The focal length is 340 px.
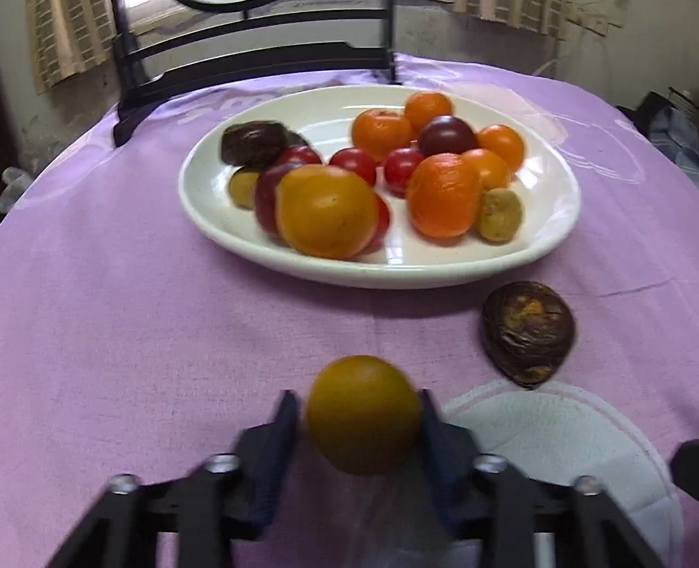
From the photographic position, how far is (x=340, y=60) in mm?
362

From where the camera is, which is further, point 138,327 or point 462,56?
point 462,56

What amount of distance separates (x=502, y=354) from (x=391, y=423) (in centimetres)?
5.7

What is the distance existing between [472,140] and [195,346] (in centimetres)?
20.0

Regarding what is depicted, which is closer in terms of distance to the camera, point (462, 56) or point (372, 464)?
point (372, 464)

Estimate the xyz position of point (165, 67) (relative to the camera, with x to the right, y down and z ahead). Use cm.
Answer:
(-58.1, -70.9, 80.4)

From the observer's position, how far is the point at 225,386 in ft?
0.421

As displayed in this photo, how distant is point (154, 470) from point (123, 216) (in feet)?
0.612

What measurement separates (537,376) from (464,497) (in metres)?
0.071

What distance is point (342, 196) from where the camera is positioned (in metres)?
0.119

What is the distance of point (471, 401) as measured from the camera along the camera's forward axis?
12.3 centimetres

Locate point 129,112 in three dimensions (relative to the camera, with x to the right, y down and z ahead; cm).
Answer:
(-29.1, -23.7, 34.2)

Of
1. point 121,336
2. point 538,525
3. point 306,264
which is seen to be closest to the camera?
point 538,525

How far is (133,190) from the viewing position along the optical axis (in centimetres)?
23.2

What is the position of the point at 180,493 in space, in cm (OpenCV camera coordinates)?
(-4.0, 4.7, 6.0)

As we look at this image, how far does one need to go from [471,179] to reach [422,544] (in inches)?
6.21

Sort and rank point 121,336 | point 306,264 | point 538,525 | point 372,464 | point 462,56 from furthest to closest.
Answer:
point 462,56 → point 121,336 → point 306,264 → point 372,464 → point 538,525

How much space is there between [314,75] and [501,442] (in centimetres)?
45.9

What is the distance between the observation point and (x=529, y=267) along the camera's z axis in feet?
0.561

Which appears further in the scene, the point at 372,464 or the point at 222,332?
the point at 222,332

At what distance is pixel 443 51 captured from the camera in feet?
2.788

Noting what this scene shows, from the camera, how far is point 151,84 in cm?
35.1

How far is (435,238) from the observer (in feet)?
0.574
